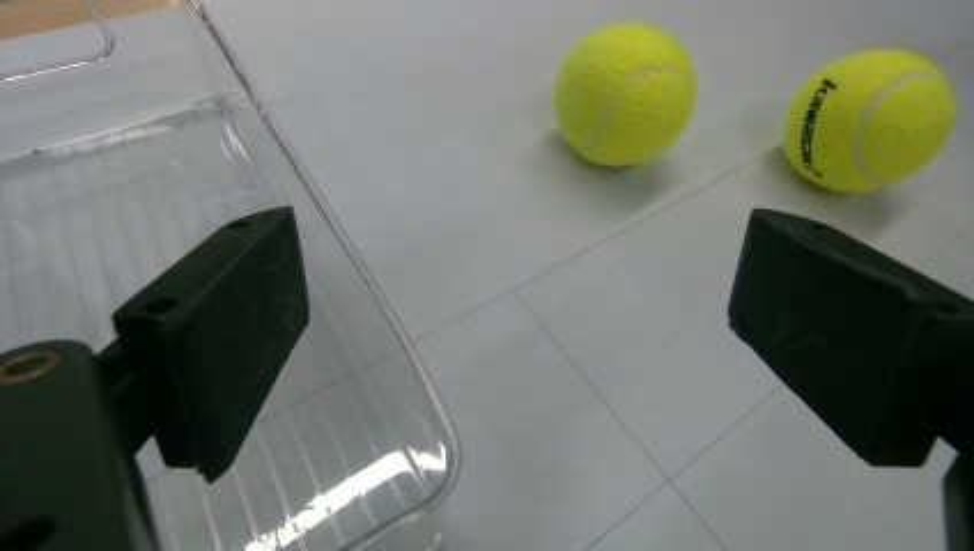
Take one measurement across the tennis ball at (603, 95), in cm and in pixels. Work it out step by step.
Physical size ≈ 6.3 cm
Edge pixels: (554, 95), (694, 95)
Size in the image = 694 - 554 = 140 px
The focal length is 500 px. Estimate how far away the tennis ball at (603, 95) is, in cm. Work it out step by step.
Depth = focal length * physical size / size in the image = 500 * 6.3 / 140 = 22.5 cm
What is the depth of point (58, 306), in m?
0.19
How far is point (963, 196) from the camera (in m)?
0.27
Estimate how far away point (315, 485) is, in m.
0.16
